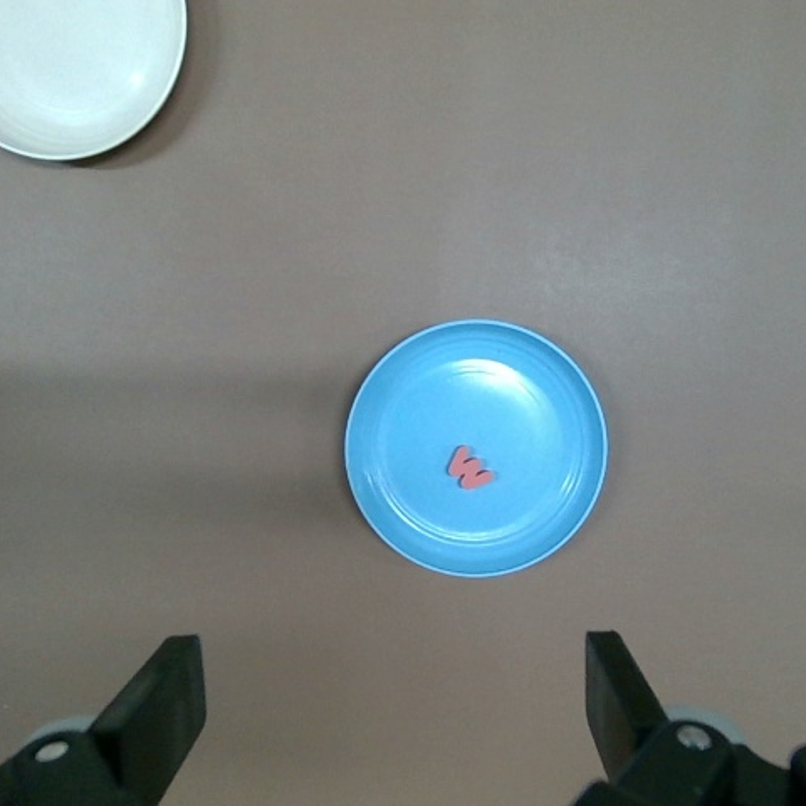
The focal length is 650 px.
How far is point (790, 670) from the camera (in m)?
0.530
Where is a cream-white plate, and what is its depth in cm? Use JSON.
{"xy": [56, 79], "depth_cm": 48.5}
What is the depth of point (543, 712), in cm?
53.9
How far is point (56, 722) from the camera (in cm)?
55.0
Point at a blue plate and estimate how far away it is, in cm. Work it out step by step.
Position in the image: (477, 429)
Edges: (346, 448), (607, 448)
Size in pixels = 607 − 346 = 261 px
Real size ≈ 19.7 cm
Depth = focal length × real size ÷ size in pixels = 650 × 19.7 ÷ 261 = 49.1 cm
